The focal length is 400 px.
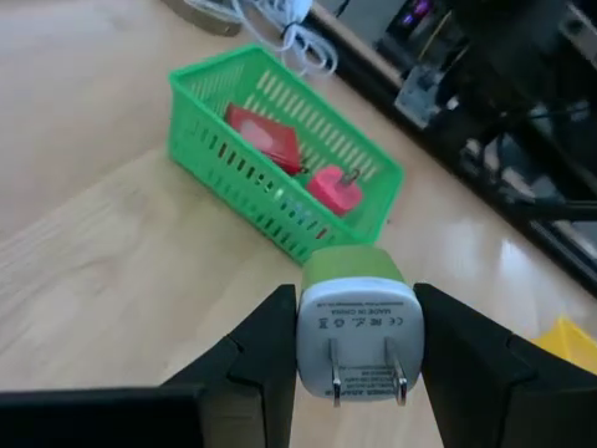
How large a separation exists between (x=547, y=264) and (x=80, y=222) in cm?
53.8

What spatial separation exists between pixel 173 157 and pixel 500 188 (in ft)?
1.409

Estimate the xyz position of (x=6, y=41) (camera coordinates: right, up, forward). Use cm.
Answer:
(-18.0, 11.3, 25.5)

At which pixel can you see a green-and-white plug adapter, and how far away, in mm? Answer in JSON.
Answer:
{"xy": [357, 326], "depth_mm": 91}

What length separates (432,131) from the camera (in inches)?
20.04

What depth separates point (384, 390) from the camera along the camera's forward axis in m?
0.091

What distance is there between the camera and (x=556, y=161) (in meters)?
0.696

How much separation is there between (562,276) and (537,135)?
308 millimetres

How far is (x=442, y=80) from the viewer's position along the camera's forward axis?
53.2 cm

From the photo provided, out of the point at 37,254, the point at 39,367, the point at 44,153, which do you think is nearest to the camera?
the point at 39,367

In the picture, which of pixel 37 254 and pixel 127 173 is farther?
pixel 127 173

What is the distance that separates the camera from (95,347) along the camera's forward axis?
18.0cm

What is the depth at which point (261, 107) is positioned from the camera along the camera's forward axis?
32.5cm

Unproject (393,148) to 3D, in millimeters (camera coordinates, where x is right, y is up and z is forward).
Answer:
(112, 88, 468)

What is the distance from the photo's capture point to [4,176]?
20.5 centimetres

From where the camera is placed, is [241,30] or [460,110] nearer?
[241,30]

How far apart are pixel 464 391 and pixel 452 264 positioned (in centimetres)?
33.3

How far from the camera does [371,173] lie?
12.56 inches
